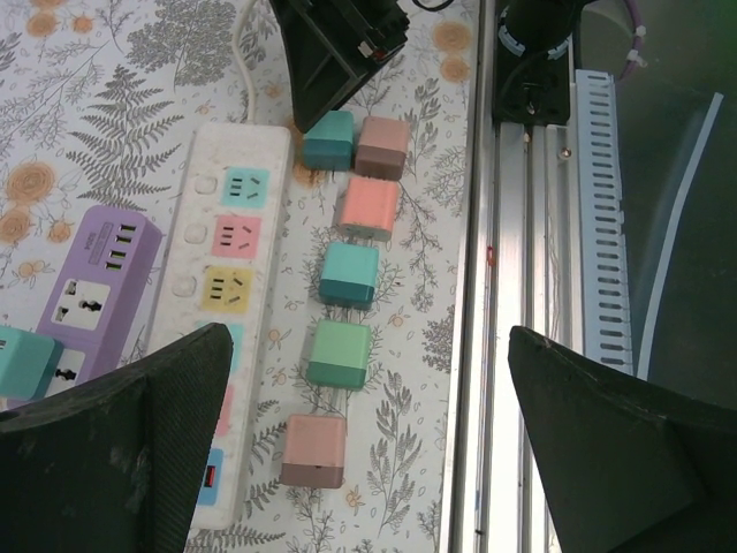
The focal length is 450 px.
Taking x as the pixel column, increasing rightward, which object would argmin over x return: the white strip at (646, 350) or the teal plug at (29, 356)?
the teal plug
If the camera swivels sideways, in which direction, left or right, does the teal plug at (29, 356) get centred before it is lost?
left
